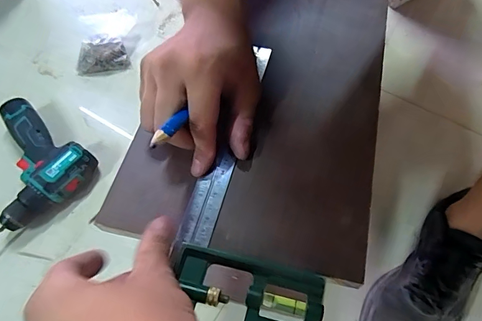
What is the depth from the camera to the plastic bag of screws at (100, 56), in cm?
72.0
